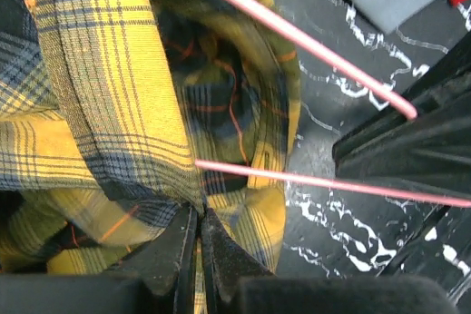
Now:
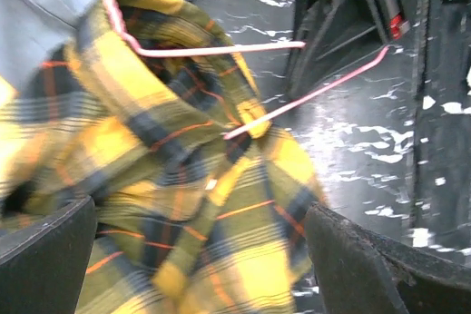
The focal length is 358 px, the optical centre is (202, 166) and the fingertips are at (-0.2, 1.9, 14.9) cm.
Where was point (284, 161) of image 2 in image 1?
[260, 215]
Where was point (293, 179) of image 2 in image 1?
[258, 236]
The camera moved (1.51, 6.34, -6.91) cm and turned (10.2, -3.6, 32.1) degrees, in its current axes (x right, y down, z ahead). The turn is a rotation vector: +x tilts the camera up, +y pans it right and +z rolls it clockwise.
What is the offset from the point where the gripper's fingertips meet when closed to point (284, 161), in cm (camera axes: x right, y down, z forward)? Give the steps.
Match in image 1: (260, 215)
Lens distortion: small
Without the rotation = (260, 215) rotated by (-10.2, 3.6, -32.1) degrees = (320, 233)
Shift in y = 233 - 161 = 72 px
Pixels from centre = 233 - 166 = 67 px
Depth = (focal length · move down - pixels from centre · move ahead) / shift = (358 · 6.34 - 67 · (-6.91)) / 72 = (2269.72 - (-462.97)) / 72 = 2732.69 / 72 = 38.0 cm
Right of the camera = (x - centre x) · depth / focal length = (284 - 202) · 38.0 / 358 = 8.7 cm
Down from the camera = (y - centre y) · depth / focal length = (161 - 166) · 38.0 / 358 = -0.5 cm
From the fingertips = (right, down, depth) - fingertips = (8.7, -0.5, 38.0) - (-0.2, 1.9, 14.9) = (8.9, -2.4, 23.1) cm
If I closed now, would that point be between the fingertips? no
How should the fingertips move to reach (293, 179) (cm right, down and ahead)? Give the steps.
Match in image 1: (258, 236)
Lens distortion: small
Without the rotation = (258, 236) rotated by (-10.2, 3.6, -32.1) degrees = (332, 253)
Shift in y = 253 - 179 = 74 px
Pixels from centre = 253 - 166 = 87 px
Depth = (focal length · move down - pixels from centre · move ahead) / shift = (358 · 6.34 - 87 · (-6.91)) / 74 = (2269.72 - (-601.17)) / 74 = 2870.89 / 74 = 38.8 cm
Right of the camera = (x - centre x) · depth / focal length = (293 - 202) · 38.8 / 358 = 9.9 cm
Down from the camera = (y - centre y) · depth / focal length = (179 - 166) · 38.8 / 358 = 1.4 cm
From the fingertips = (right, down, depth) - fingertips = (9.9, 1.4, 38.8) - (-0.2, 1.9, 14.9) = (10.1, -0.5, 23.9) cm
If I closed now, would that point be between the fingertips? no
